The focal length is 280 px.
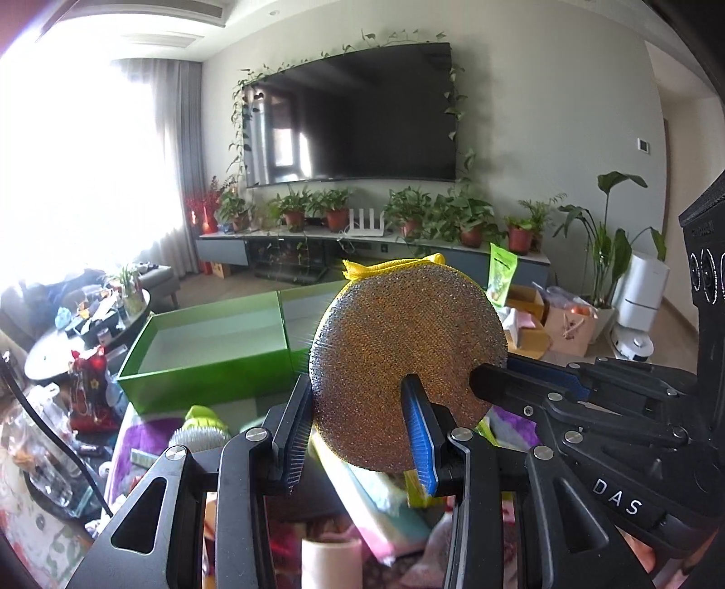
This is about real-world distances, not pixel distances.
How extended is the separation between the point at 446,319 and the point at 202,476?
0.372 feet

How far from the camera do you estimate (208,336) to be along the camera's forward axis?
19.44 inches

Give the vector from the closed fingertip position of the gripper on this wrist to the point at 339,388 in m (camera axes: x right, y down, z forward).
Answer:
(-0.008, -0.002, -0.019)

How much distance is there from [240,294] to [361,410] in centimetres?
209.5

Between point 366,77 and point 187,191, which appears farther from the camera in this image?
point 187,191

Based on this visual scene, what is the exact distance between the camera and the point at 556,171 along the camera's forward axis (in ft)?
3.88

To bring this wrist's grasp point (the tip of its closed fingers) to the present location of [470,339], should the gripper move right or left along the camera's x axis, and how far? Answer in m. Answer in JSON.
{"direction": "right", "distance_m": 0.053}

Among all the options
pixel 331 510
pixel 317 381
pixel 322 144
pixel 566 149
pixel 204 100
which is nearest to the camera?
pixel 317 381

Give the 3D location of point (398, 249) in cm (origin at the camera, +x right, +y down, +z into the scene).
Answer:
(25.1, -40.1, 183.8)

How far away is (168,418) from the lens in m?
0.31

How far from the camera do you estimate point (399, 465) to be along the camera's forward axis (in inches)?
4.81

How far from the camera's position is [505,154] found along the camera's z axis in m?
1.28

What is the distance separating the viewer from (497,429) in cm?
29.4

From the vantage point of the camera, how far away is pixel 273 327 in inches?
20.85

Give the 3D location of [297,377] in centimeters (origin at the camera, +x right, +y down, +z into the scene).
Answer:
(-8.6, 9.2, 36.8)

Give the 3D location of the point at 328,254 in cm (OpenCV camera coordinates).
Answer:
(-21.2, -36.4, 183.0)

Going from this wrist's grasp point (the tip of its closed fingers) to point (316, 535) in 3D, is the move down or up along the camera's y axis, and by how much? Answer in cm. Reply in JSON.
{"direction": "down", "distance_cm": 16.1}

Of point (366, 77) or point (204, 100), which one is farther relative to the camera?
point (204, 100)

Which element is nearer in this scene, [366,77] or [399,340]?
[399,340]

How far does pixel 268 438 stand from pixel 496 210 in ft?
5.66

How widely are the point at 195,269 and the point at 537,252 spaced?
2928mm

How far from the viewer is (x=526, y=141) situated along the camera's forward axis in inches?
46.83

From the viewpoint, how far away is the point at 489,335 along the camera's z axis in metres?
0.13

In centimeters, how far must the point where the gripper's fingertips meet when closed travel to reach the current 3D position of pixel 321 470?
13.8

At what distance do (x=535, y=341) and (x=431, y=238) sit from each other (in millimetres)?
931

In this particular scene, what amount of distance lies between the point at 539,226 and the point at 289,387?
1526mm

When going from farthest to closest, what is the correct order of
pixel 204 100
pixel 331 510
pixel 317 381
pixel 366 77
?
pixel 204 100 → pixel 366 77 → pixel 331 510 → pixel 317 381
